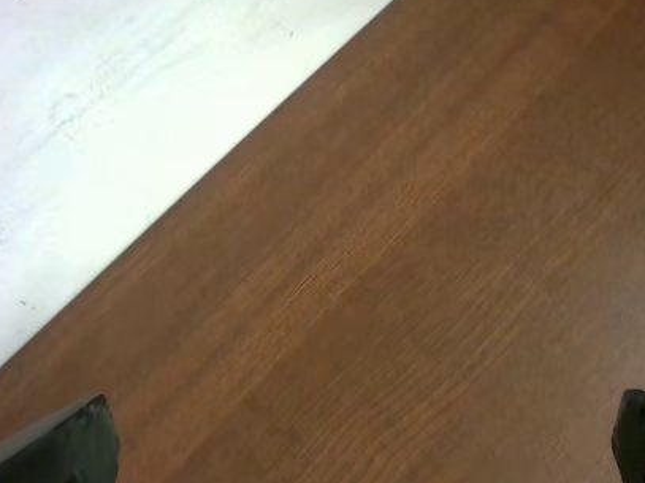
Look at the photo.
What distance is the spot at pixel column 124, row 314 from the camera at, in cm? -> 39.3cm
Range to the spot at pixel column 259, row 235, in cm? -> 39.0cm
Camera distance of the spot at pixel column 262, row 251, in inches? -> 15.2in
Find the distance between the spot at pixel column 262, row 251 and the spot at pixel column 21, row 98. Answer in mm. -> 175mm
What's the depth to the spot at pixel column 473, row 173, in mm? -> 369mm
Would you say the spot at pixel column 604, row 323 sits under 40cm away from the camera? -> Yes
